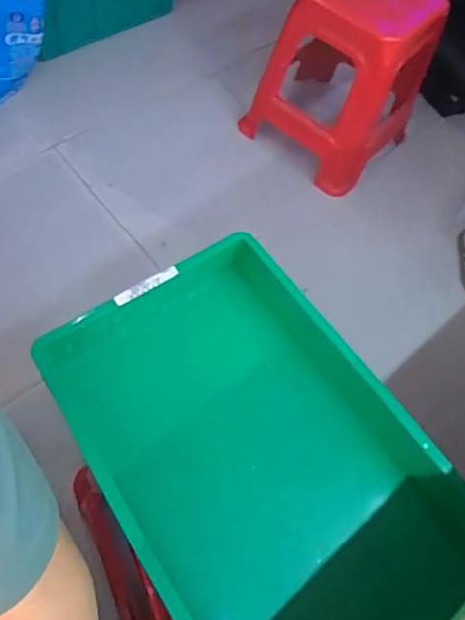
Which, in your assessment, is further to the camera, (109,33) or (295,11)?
(109,33)

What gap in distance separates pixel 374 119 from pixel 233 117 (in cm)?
44.1

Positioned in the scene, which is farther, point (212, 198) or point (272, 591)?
point (212, 198)

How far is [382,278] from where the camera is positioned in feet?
4.882

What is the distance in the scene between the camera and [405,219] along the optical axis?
5.187 ft

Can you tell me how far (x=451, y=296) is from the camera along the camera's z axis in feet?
4.915

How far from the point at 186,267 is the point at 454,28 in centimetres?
141.9

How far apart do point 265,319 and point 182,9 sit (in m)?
1.405

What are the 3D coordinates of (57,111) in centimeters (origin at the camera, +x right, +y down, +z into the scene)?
(-50.5, -57.3, 150.9)

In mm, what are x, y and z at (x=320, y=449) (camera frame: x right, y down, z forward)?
(112, 178, 795)

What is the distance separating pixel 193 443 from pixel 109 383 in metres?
0.141

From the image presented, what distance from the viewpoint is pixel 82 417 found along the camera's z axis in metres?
0.770

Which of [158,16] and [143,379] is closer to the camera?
[143,379]

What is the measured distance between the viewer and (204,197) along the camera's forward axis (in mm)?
1481

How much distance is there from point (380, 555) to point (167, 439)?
0.286 meters

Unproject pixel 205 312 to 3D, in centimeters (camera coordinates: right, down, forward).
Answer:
(-4.4, -0.1, 84.5)

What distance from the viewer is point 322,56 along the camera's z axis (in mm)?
1640

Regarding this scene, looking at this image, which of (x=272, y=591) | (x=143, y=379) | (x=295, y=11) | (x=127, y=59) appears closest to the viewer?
(x=272, y=591)

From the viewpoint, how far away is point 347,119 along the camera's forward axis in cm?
142.6

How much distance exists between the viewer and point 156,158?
4.958 ft

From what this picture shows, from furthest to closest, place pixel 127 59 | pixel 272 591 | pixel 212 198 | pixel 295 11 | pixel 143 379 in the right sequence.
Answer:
1. pixel 127 59
2. pixel 212 198
3. pixel 295 11
4. pixel 143 379
5. pixel 272 591

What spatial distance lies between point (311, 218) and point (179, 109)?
0.522m

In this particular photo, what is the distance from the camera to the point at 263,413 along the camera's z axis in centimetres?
81.4
